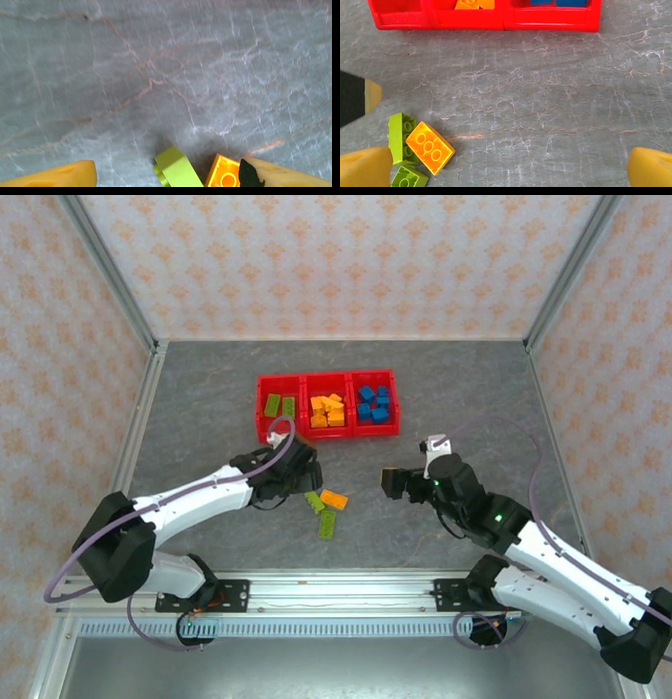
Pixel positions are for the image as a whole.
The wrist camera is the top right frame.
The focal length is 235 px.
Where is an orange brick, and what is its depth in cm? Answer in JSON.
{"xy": [430, 147], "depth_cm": 27.8}
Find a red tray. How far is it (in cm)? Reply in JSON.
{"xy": [550, 19], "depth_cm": 28.9}
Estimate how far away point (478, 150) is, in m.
0.281
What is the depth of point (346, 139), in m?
0.349
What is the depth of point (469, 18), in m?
0.331
